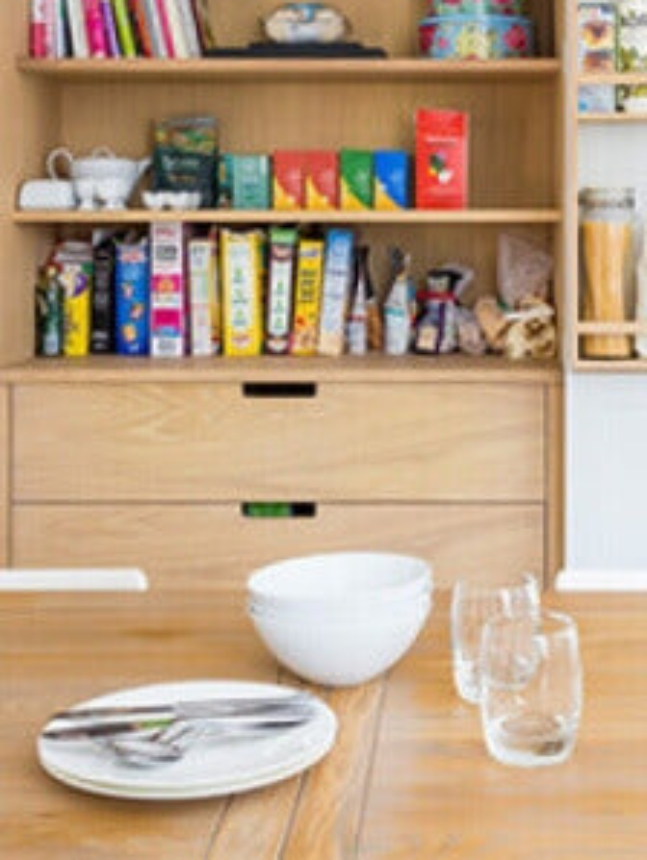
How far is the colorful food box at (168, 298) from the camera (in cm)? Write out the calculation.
Opposite edges: (167, 221), (167, 359)
Physical size ~ 30.8 cm
Size in pixels = 359 - 221 = 138 px
Focal length ~ 1540 px
Distance = focal length * physical size / size in pixels = 1540 * 30.8 / 138 = 343.7 cm
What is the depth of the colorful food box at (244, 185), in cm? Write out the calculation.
Opposite edges: (244, 154), (244, 211)
Physical size ~ 13.1 cm
Size in pixels = 211 - 154 = 57 px
Distance = focal length * physical size / size in pixels = 1540 * 13.1 / 57 = 353.9 cm
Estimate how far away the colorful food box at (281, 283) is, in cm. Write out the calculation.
Opposite edges: (283, 227), (274, 354)
Physical size ~ 28.5 cm
Size in pixels = sqrt((283 - 274)**2 + (354 - 227)**2) = 127 px
Distance = focal length * physical size / size in pixels = 1540 * 28.5 / 127 = 345.6 cm
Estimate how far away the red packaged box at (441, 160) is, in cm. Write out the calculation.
Opposite edges: (441, 108), (441, 210)
Physical size ~ 22.9 cm
Size in pixels = 210 - 108 = 102 px
Distance = focal length * physical size / size in pixels = 1540 * 22.9 / 102 = 345.7 cm
